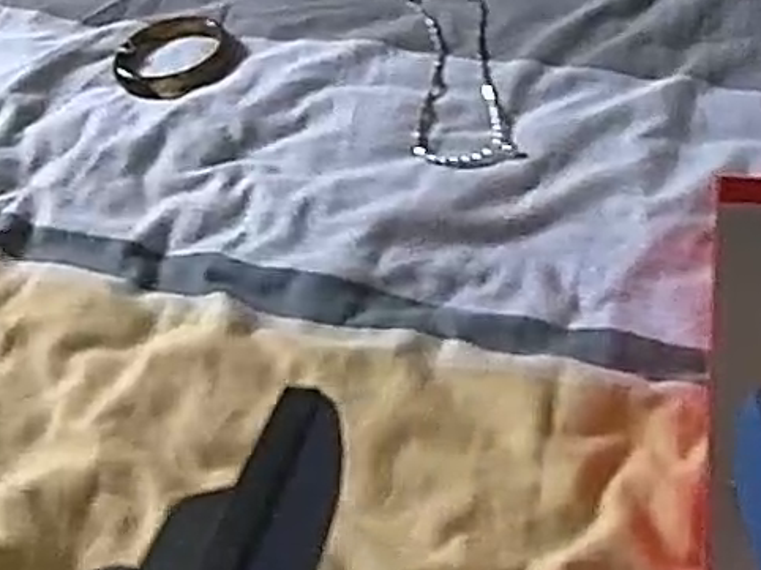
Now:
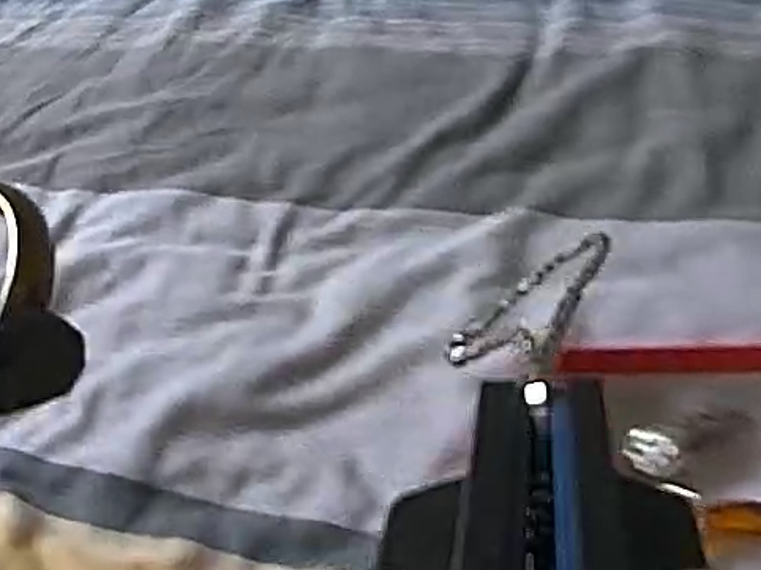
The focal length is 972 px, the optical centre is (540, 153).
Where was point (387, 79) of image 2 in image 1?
out of view
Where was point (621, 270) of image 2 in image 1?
out of view
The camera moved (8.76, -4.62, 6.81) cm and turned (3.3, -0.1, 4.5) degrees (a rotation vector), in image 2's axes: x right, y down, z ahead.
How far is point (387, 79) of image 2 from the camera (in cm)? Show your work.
Same point in image 1: out of view, so can't triangulate
Estimated depth ≈ 58.9 cm
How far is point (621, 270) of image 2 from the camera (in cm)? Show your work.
Same point in image 1: out of view, so can't triangulate
Estimated depth ≈ 44.5 cm
